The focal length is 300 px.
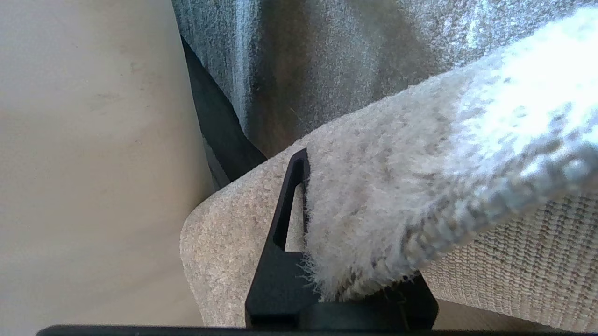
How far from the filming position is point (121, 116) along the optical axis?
0.558ft

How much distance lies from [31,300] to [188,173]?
6.33 inches

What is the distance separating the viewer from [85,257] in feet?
0.767

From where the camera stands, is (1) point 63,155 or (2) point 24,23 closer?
(2) point 24,23

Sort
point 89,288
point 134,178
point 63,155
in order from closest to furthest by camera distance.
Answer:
point 63,155 → point 134,178 → point 89,288

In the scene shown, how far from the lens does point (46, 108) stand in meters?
0.147

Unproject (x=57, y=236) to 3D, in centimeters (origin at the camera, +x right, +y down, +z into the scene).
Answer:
(-16.6, 4.6, 20.5)

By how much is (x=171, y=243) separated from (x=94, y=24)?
20.3cm

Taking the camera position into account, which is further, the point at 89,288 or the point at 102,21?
the point at 89,288

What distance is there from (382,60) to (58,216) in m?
0.243

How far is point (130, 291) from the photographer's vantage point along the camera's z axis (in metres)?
0.302

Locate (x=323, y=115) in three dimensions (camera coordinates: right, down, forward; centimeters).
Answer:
(2.4, -5.5, 30.2)

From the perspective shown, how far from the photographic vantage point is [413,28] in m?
0.186

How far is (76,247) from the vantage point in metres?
0.221

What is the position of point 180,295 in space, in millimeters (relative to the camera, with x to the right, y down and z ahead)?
(-146, 155, 368)

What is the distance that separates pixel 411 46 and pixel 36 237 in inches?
10.82

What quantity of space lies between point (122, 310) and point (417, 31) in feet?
1.239

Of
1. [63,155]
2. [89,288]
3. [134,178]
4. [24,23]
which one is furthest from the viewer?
[89,288]

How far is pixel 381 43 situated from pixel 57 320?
363mm

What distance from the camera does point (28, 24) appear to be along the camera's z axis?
12.3 cm

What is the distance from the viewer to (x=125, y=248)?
0.252 meters

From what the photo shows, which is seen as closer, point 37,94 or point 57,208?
point 37,94

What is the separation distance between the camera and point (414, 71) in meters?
0.198
